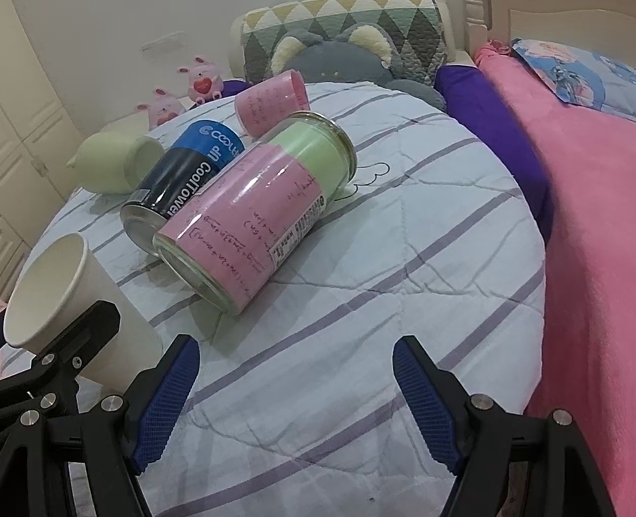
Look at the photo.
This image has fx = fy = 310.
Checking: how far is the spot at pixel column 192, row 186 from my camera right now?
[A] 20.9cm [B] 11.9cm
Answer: [A]
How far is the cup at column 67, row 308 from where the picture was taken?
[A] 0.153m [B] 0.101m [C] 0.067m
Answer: [B]
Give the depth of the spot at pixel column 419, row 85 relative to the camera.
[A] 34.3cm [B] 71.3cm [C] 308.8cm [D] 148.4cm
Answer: [B]
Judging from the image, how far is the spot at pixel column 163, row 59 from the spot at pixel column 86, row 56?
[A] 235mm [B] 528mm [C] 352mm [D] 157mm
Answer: [B]
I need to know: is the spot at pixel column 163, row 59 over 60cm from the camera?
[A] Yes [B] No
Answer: [A]
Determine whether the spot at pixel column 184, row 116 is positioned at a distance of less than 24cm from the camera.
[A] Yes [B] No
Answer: [B]
